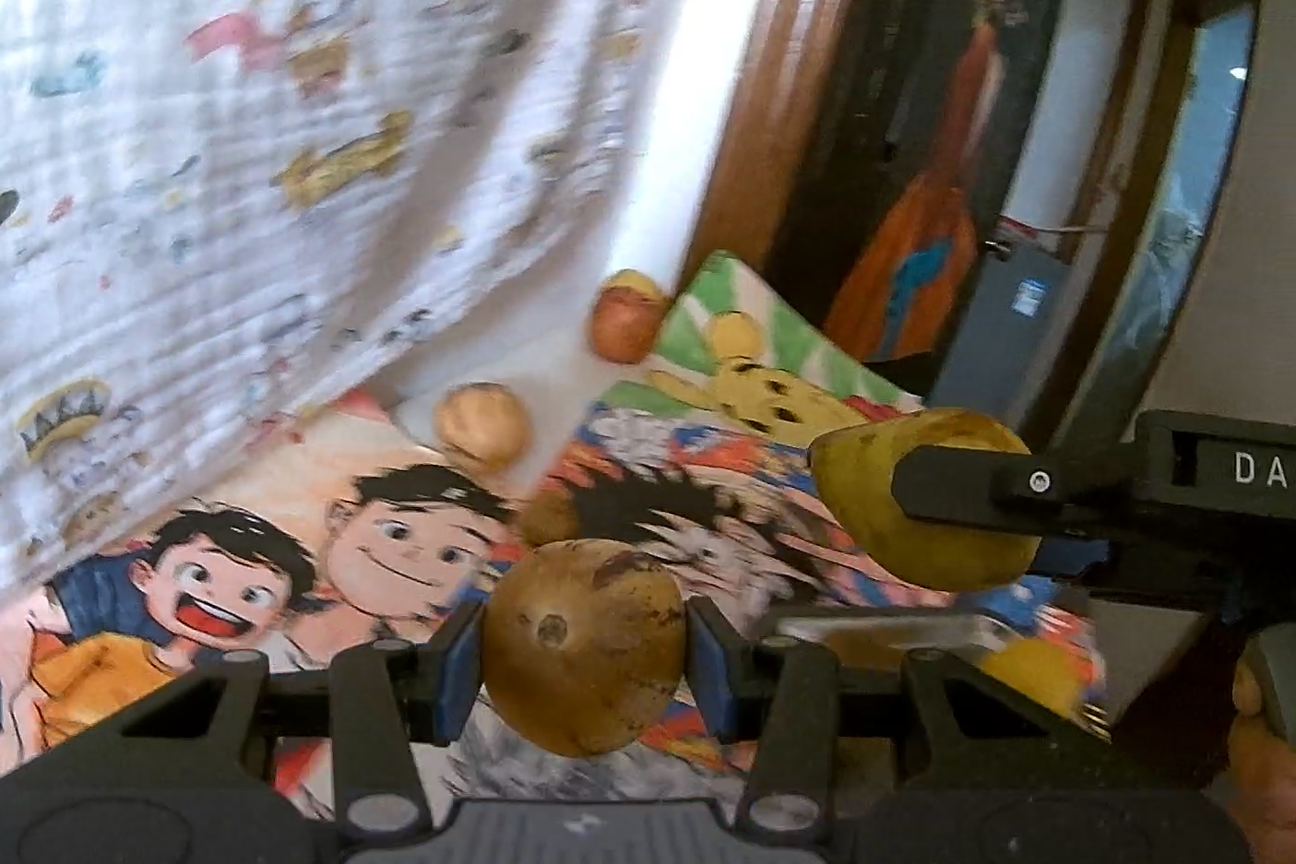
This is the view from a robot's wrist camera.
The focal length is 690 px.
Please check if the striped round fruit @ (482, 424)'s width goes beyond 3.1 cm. yes
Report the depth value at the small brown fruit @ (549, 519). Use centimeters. around 35.2 cm
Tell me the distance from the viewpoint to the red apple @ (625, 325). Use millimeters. around 542 mm
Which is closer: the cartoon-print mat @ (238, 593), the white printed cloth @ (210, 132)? the white printed cloth
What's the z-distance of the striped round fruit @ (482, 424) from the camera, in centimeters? around 35.2 cm
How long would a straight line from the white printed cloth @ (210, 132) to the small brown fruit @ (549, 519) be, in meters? around 0.245 m
